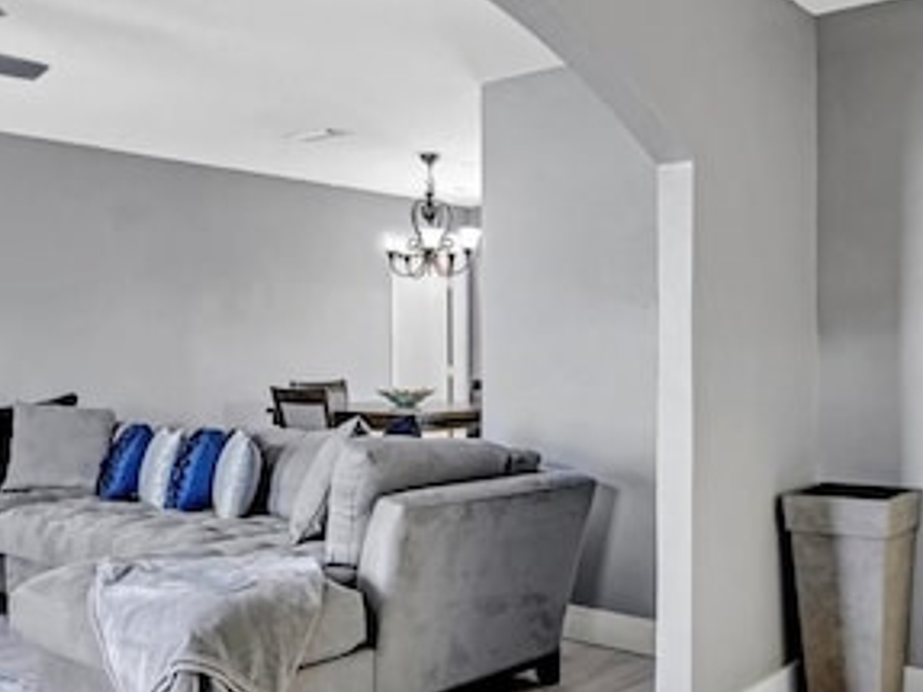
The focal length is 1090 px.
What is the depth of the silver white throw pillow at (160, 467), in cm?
535.5
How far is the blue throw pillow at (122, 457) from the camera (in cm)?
552.7
